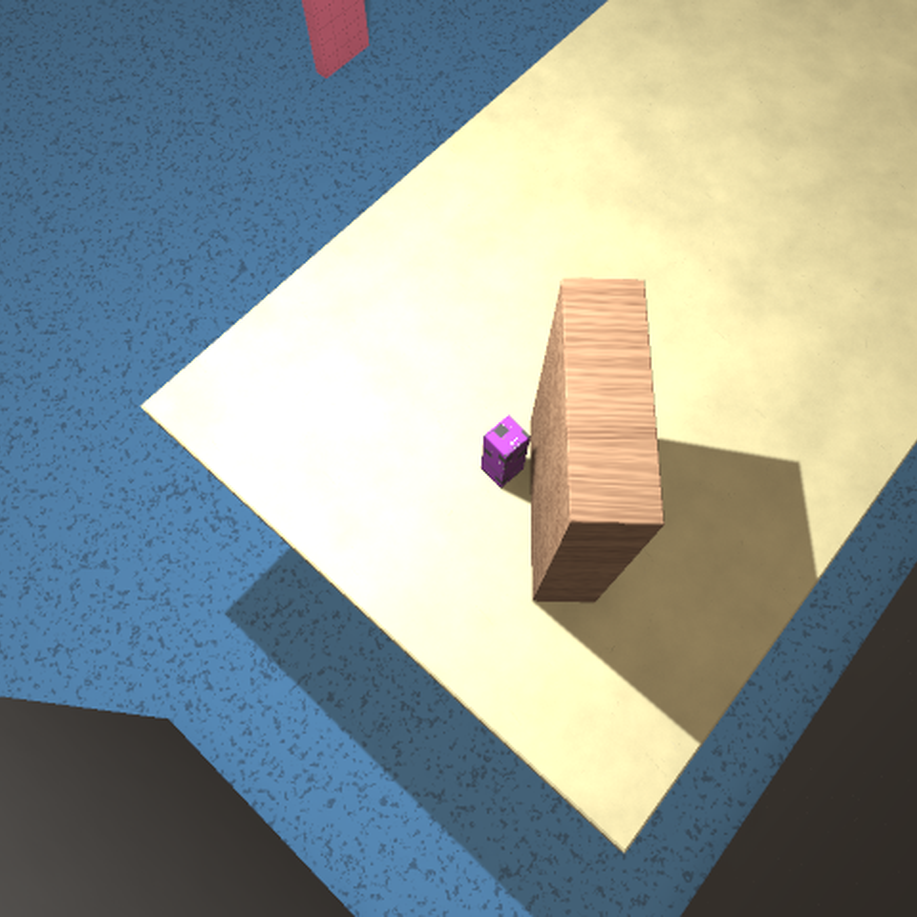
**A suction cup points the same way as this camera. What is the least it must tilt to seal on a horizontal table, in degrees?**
roughly 22°

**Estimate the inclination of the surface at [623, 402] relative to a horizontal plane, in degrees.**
roughly 0°

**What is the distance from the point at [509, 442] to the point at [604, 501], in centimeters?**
roughly 19.0 cm

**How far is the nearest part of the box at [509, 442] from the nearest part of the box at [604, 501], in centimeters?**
roughly 0.6 cm

